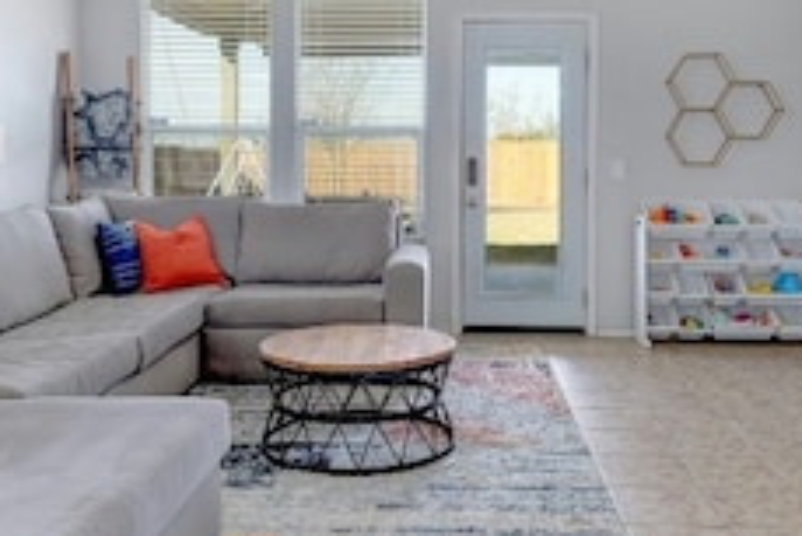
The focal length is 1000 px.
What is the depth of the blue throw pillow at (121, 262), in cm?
512.5
